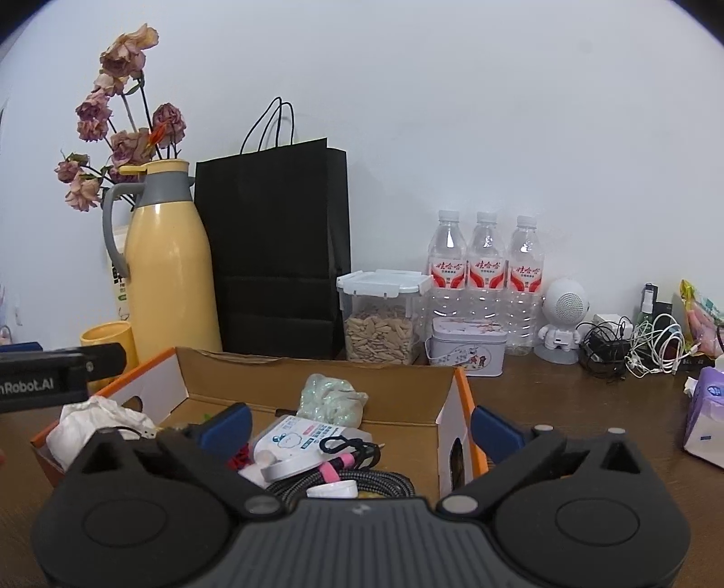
> The point at (395, 544): more than 2 cm from the lens or not? Write 1 for yes and 0 for no.
1
> Tell me the distance from the camera to the point at (216, 201).
Close to 49.4 cm.
> Depth of the point at (140, 258) from the viewer?
Looks like 36.9 cm.
> Compute the depth of the point at (255, 187) in camera coordinates.
Somewhere near 46.9 cm.
> What depth would a depth sensor at the camera report for the point at (312, 147)?
The camera is 41.9 cm from the point at (312, 147).
